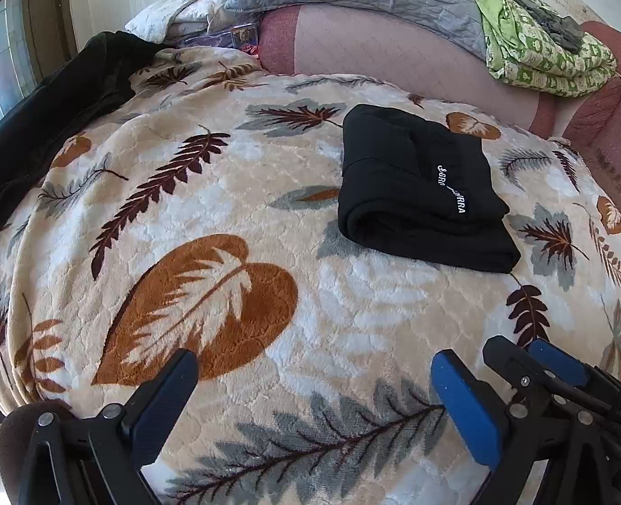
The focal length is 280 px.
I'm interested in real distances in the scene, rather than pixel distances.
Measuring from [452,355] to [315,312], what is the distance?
0.339 ft

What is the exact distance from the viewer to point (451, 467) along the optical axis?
12.0 cm

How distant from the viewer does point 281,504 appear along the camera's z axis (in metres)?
0.11

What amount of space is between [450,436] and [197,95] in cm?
52.3

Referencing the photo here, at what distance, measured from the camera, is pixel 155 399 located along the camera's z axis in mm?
72

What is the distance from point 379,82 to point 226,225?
48.9 cm

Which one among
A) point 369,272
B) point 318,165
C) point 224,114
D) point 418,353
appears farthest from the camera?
point 224,114

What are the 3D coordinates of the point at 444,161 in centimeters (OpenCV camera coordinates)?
(13.8, -9.7, 25.2)

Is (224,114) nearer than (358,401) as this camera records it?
No

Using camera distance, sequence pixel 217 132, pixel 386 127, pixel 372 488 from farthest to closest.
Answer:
pixel 217 132, pixel 386 127, pixel 372 488

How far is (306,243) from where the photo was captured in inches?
8.76

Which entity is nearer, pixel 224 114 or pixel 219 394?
pixel 219 394

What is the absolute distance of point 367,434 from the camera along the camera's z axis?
13.6 centimetres

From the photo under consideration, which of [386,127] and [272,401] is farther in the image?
[386,127]

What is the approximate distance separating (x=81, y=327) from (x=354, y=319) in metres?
0.21

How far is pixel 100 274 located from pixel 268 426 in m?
0.18

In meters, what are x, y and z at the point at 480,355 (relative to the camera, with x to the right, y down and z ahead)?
(0.127, 0.076, 0.167)

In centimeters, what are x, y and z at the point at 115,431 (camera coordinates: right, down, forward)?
(-5.8, 5.1, 5.2)

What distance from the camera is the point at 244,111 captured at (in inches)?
14.65

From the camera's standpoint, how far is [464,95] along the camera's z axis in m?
0.50

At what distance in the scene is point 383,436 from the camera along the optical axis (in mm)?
135

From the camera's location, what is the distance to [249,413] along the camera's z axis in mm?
141

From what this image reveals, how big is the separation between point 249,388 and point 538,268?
30.7 cm
